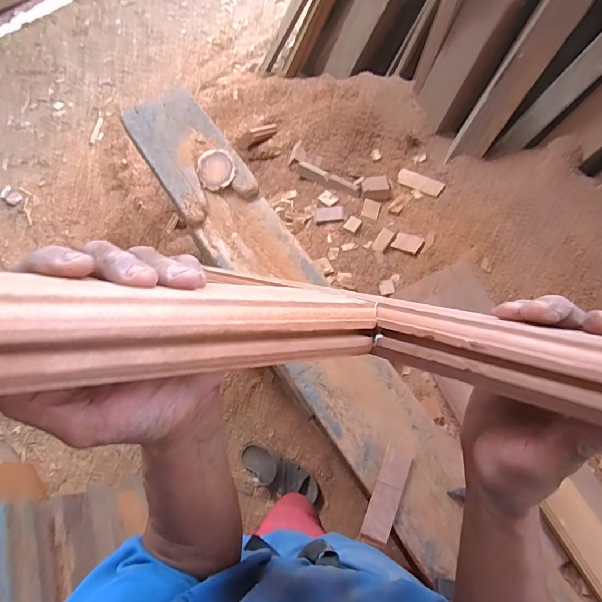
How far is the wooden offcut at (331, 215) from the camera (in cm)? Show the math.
Opposite edges: (314, 217), (344, 212)
True span ≈ 8.6 cm
Span in pixels = √((344 - 314)² + (217 - 212)²) = 30 px
Focal length ≈ 420 px
Depth = focal length × true span / span in pixels = 420 × 8.6 / 30 = 120.4 cm
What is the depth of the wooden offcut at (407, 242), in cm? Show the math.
Opposite edges: (393, 238), (422, 248)
True span ≈ 7.7 cm
Span in pixels = √((422 - 393)² + (248 - 238)²) = 31 px
Depth = focal length × true span / span in pixels = 420 × 7.7 / 31 = 104.3 cm
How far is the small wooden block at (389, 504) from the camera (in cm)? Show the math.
Opposite edges: (402, 449), (371, 545)
True span ≈ 17.5 cm
Span in pixels = √((402 - 371)² + (545 - 449)²) = 101 px
Depth = focal length × true span / span in pixels = 420 × 17.5 / 101 = 72.8 cm
